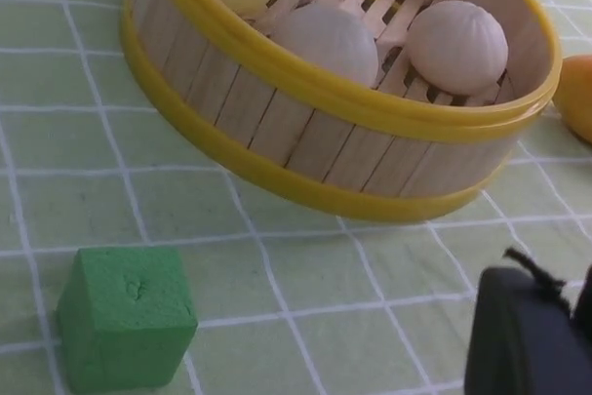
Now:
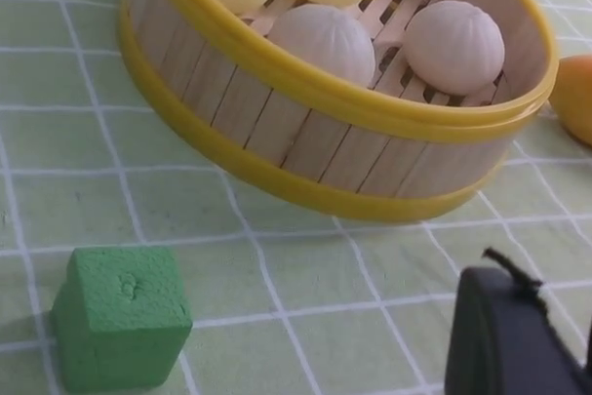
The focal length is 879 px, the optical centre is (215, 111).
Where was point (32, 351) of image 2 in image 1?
[37, 352]
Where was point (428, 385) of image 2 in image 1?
[433, 385]
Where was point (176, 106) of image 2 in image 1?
[179, 107]
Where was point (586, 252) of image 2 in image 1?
[591, 251]
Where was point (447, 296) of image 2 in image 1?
[452, 295]
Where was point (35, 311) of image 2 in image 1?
[40, 312]
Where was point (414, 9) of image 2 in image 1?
[416, 9]
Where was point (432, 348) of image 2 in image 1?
[437, 348]
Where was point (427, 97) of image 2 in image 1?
[431, 96]
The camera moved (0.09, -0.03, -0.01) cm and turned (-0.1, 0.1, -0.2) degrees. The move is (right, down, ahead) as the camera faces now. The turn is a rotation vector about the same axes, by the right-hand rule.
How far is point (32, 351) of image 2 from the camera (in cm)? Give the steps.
Same point in image 1: (37, 352)
Lens distortion: small
Without the rotation = (37, 352) rotated by (0.1, -0.1, 0.2) degrees = (35, 350)
Parallax in x = 35 - 32 = 3 px, too small to triangulate
Depth by eye ≈ 29.2 cm
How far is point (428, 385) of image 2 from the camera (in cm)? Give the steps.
Same point in image 1: (433, 385)
Lens distortion: small
Without the rotation = (433, 385) rotated by (0.1, -0.1, 0.2) degrees = (430, 384)
Parallax in x = 430 - 428 = 2 px, too small to triangulate
Depth by eye ≈ 34.0 cm
